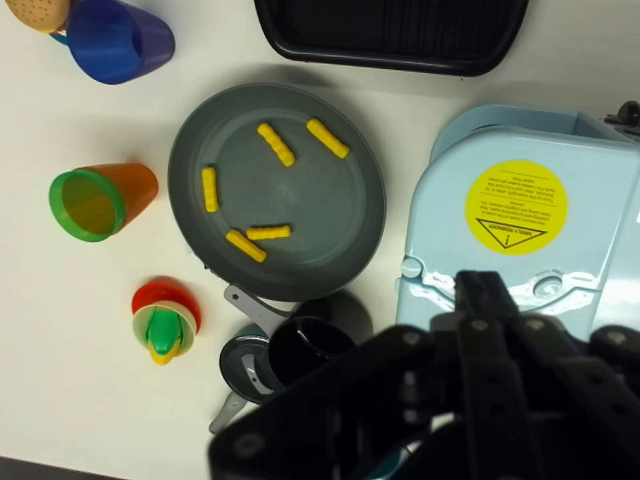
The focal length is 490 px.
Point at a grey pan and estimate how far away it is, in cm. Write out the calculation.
Position in the image: (277, 194)
Endpoints: (169, 192), (385, 192)
Apparent size = 385 - 169 = 216 px
Real size: about 25.5 cm
Depth = focal length * real size / apparent size = 490 * 25.5 / 216 = 57.8 cm
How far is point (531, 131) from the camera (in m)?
0.311
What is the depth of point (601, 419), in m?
0.086
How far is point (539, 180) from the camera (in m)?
0.314
